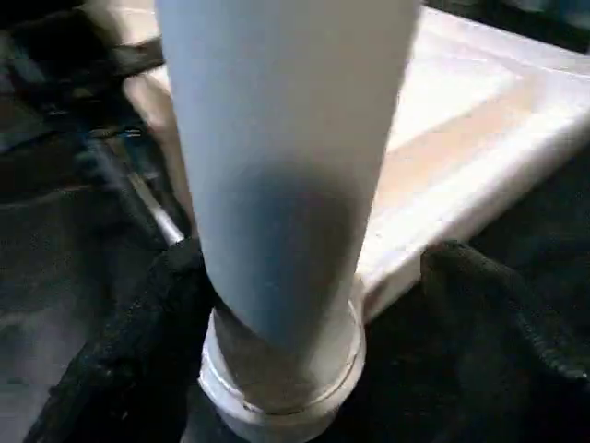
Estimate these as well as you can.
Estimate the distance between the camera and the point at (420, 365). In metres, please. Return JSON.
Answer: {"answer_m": 0.175}
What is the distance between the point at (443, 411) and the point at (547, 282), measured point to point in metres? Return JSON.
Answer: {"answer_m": 0.105}
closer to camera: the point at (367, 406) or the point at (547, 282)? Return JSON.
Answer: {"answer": "point at (367, 406)"}
